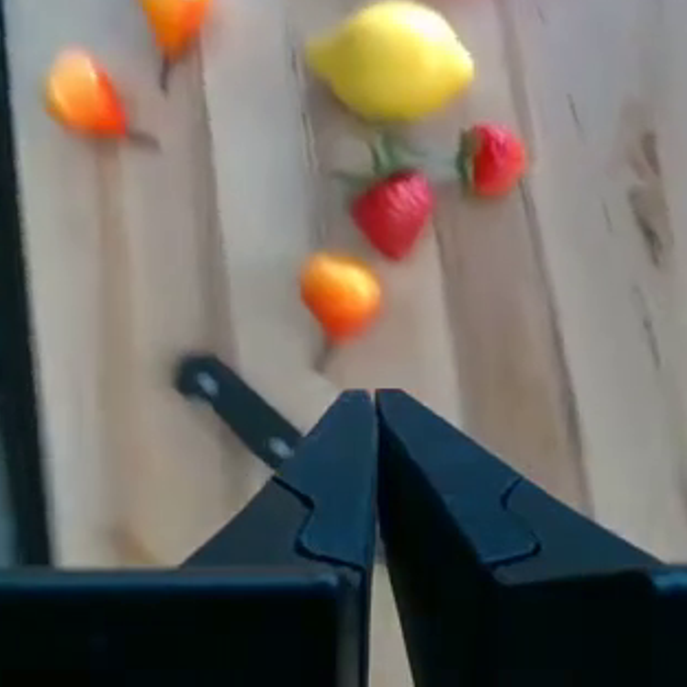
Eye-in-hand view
Planning a pinch grasp on the scattered fruit @ (396, 64): how wide is it in cm? A rough figure will do. 5 cm
how far apart the scattered fruit @ (396, 64) and the black-handled knife @ (209, 383)
In cm, please. A rough figure will do. 14 cm
